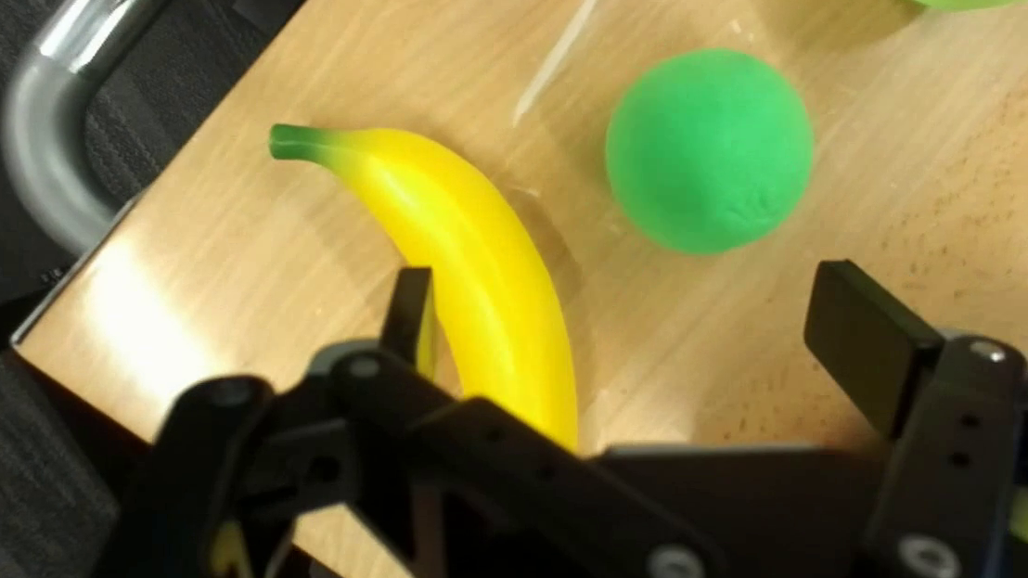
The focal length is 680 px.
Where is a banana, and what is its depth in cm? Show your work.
Location: (451, 224)
Edge pixels: (351, 131), (576, 409)
Apparent size = sqrt((576 - 351)**2 + (409 - 131)**2) = 358 px
Actual size ~ 11.0 cm
Distance = focal length * actual size / apparent size = 680 * 11.0 / 358 = 20.9 cm
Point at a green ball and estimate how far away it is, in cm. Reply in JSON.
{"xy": [711, 131], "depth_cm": 18.4}
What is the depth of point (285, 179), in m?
0.224
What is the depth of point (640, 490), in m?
0.075
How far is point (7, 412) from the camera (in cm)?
96.5
